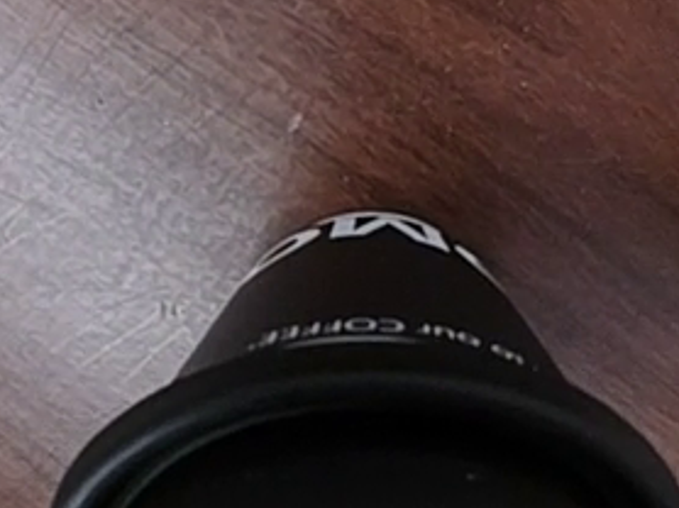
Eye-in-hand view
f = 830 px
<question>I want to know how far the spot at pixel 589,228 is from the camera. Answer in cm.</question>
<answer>Somewhere near 19.0 centimetres.</answer>
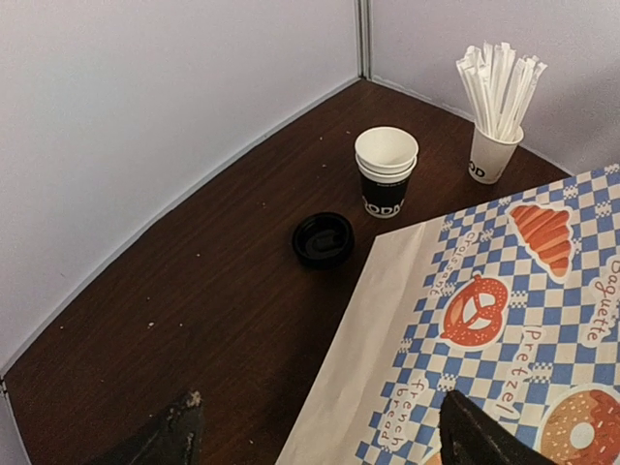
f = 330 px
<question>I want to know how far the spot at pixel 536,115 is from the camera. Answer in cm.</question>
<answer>Somewhere near 56.5 centimetres.</answer>
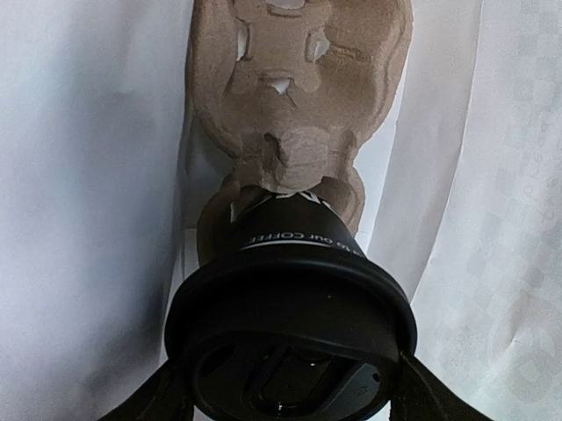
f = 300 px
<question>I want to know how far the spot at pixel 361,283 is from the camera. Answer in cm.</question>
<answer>Somewhere near 8.1 centimetres.</answer>
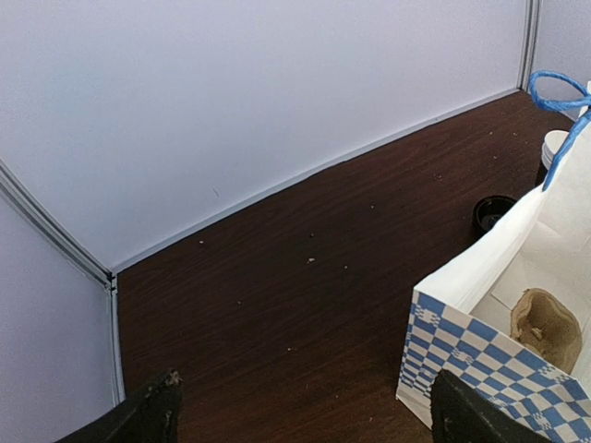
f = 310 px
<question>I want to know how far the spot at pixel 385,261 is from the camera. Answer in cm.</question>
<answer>Somewhere near 44.1 centimetres.</answer>
